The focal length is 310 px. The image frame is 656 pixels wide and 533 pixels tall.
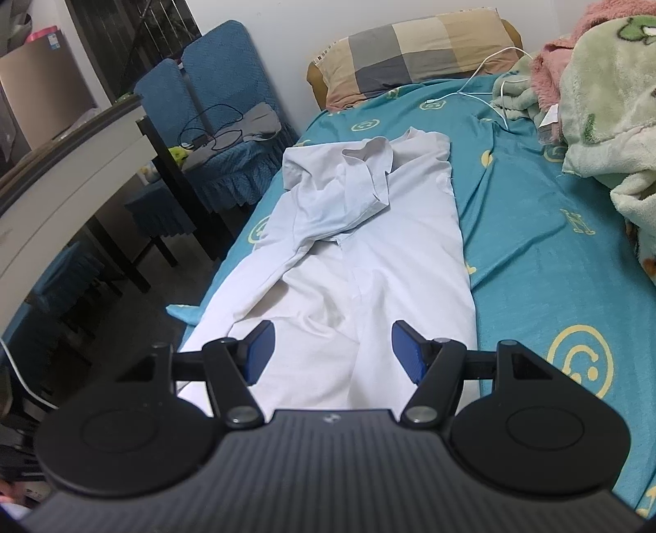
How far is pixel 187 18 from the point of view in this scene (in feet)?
3.467

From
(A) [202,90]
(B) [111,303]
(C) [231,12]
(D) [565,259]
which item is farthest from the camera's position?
(B) [111,303]

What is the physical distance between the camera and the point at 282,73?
116.7cm

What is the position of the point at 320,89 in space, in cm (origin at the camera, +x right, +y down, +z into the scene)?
(-4.9, -63.3, 103.7)

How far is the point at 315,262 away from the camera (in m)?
0.376

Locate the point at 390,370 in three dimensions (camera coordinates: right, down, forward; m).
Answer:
(0.042, 0.087, 0.216)

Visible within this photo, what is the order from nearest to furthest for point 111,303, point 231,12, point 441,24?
point 441,24 < point 231,12 < point 111,303

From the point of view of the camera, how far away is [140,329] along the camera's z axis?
1169 millimetres

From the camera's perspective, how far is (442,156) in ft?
1.444

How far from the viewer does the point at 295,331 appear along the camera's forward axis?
27.9cm

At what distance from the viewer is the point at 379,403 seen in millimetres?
198

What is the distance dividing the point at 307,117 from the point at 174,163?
0.708m

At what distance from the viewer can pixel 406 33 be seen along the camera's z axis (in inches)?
31.62

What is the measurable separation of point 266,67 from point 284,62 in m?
0.095

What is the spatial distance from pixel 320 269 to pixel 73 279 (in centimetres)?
161.8

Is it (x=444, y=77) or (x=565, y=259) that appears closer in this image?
(x=565, y=259)

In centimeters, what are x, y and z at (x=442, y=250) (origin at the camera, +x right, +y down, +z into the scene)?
(11.1, -0.6, 29.8)

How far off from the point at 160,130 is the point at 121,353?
1.098 metres

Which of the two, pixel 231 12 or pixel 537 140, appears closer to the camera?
pixel 537 140

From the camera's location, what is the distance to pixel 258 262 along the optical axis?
417 millimetres

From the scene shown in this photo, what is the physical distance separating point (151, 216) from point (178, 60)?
80.2cm

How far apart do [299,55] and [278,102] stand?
0.816ft

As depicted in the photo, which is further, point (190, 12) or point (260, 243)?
point (190, 12)
